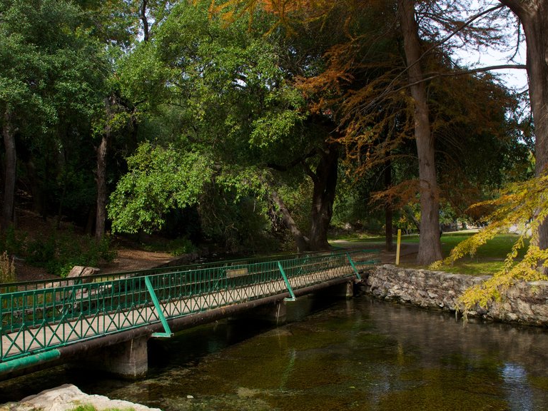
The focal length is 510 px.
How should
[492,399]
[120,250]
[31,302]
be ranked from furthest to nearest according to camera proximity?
[120,250], [31,302], [492,399]

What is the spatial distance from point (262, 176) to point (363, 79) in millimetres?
6307

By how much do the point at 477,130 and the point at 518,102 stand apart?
8.04 ft

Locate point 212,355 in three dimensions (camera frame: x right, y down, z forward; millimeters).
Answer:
(-1358, 3346, 11423)

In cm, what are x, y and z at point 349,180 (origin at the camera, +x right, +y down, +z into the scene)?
(390, -131, 2641)

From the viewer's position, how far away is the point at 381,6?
20165 millimetres

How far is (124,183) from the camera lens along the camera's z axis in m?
20.0

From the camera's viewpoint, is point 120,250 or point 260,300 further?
point 120,250

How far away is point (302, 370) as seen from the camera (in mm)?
10109

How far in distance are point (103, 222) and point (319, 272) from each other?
12430mm

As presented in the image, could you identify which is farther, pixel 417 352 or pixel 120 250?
pixel 120 250

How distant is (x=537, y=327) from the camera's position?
1390cm

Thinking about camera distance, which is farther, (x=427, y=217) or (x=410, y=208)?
(x=410, y=208)

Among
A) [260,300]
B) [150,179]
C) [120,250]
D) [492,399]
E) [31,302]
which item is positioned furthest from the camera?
[120,250]

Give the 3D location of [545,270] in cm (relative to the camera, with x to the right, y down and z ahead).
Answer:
(783, 188, 1462)

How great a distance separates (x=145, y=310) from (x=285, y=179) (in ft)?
53.1

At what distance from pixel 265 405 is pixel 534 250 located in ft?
21.9

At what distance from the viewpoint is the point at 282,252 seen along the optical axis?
34.3 m

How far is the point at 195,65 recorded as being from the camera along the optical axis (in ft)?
65.6

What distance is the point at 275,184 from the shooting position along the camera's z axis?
21.8m

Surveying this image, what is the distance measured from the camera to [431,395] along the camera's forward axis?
28.3 feet

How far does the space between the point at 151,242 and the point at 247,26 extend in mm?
17210

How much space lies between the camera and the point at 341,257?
20.0 meters
